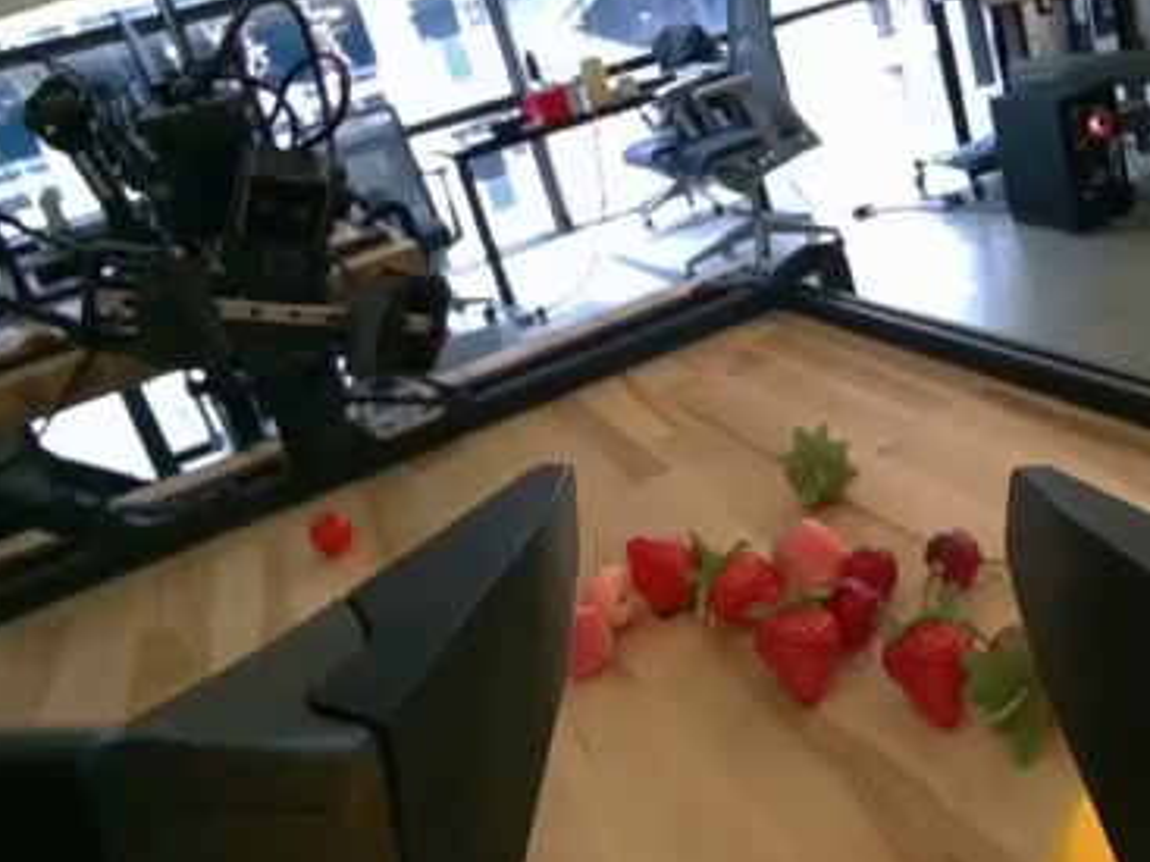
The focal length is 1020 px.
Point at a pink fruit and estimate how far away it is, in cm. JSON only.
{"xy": [806, 546], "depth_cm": 43.6}
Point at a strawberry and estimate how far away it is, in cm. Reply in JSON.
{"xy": [800, 631], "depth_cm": 37.5}
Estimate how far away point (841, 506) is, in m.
0.508
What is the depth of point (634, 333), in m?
0.825
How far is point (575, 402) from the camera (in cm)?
75.5
